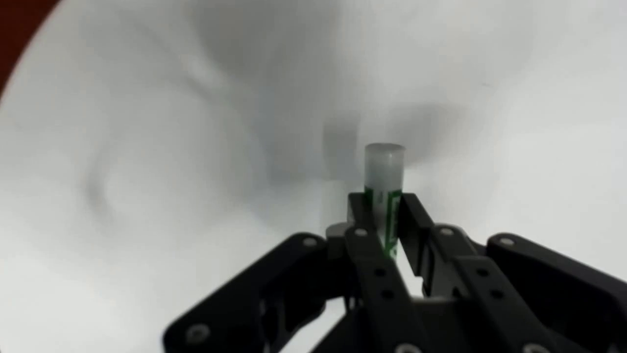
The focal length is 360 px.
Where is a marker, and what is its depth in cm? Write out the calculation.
Location: (384, 153)
Opposite edges: (368, 200), (400, 201)
Apparent span = √((400 - 368)² + (201 - 200)²) = 32 px
Real span ≈ 1.4 cm
Distance = focal length · real span / apparent span = 360 · 1.4 / 32 = 15.7 cm
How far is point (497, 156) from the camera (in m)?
0.207
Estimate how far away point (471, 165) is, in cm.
20.9
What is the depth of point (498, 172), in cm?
21.1
